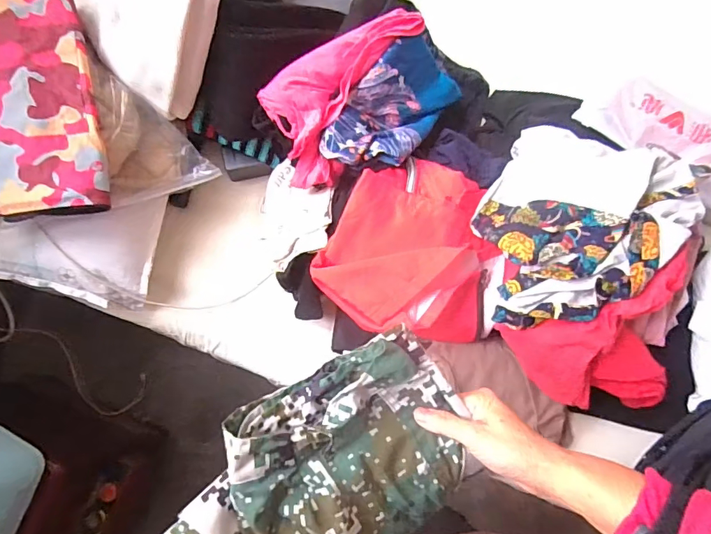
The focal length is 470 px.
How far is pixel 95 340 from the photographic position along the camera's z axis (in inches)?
44.80

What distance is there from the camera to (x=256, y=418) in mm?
411

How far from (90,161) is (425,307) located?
1.658 ft

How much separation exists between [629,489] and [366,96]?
0.580 metres

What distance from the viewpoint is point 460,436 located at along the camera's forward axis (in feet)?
1.339

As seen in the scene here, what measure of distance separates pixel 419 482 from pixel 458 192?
0.401m

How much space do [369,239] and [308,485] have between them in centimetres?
34.4

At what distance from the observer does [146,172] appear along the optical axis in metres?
0.719

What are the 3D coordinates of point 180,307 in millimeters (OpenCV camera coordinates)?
(-300, 70, 801)

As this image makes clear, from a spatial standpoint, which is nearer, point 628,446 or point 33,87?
point 33,87

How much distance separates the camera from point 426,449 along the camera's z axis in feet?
1.397

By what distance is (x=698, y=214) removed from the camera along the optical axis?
0.616 meters

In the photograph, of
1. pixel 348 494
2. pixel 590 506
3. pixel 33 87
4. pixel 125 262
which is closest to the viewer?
pixel 590 506

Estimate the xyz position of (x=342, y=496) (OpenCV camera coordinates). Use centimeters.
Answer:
(-1.1, 19.9, 40.3)

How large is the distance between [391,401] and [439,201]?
1.060ft

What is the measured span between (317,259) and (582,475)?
42.1cm

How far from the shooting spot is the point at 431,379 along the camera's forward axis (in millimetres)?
419

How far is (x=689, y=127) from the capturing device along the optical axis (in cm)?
76.1

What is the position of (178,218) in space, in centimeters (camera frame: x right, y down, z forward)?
(-32.0, -8.7, 84.8)

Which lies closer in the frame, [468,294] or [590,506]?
[590,506]

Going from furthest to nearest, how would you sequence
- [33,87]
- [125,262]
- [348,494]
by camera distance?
[125,262], [33,87], [348,494]

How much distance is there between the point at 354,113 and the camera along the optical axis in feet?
2.268

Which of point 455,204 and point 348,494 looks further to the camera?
point 455,204
